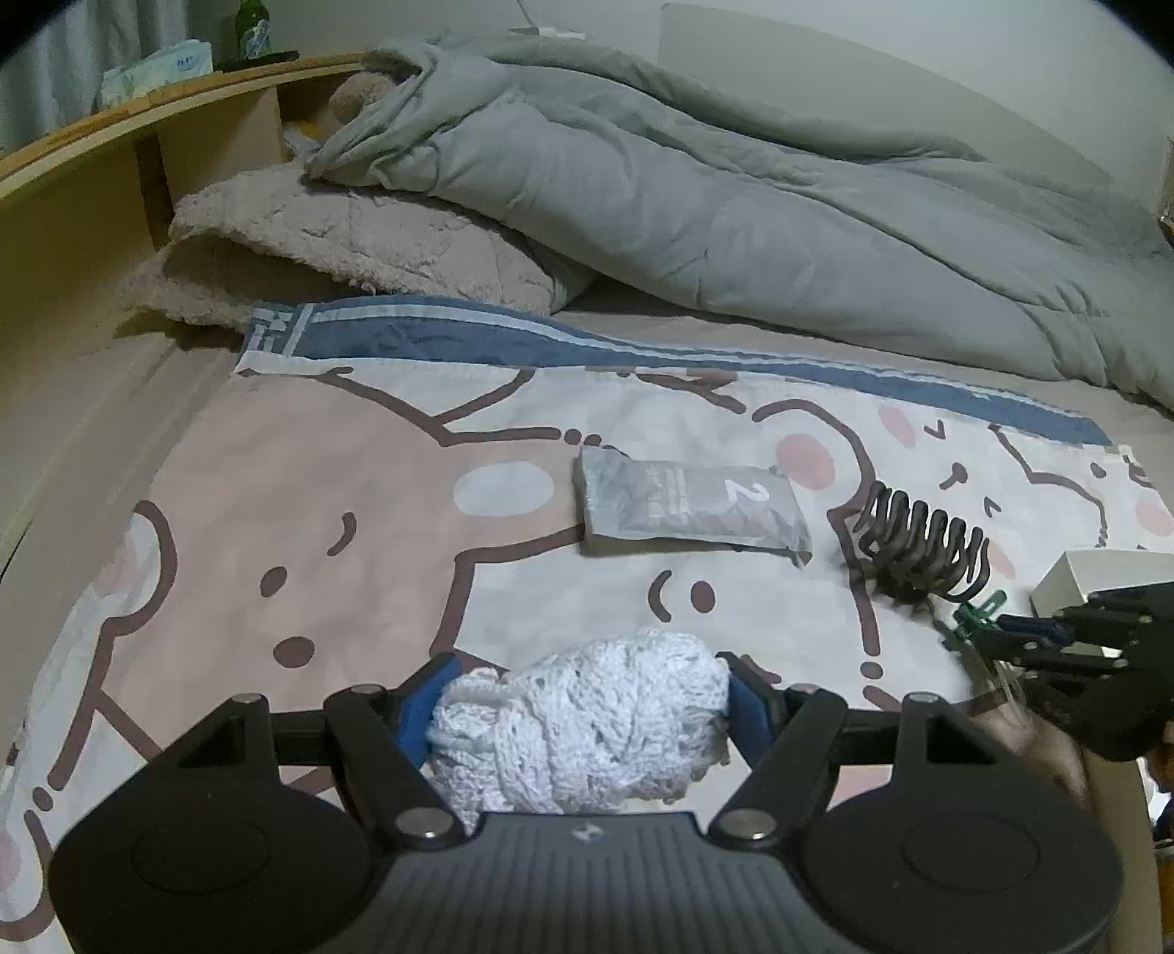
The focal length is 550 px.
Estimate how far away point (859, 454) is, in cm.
37.1
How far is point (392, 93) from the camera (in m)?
0.346
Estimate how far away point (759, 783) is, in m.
0.070
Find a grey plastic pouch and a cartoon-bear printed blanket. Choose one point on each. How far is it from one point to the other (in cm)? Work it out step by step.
Grey plastic pouch: at (629, 498), depth ≈ 33.2 cm
Cartoon-bear printed blanket: at (365, 505), depth ≈ 33.3 cm
Offset across the image ≈ 16.9 cm
Depth offset = 33.3 - 33.2 = 0.1 cm
Straight-line distance = √(offset across the image² + depth offset²) = √(16.9² + 0.1²) = 16.9 cm
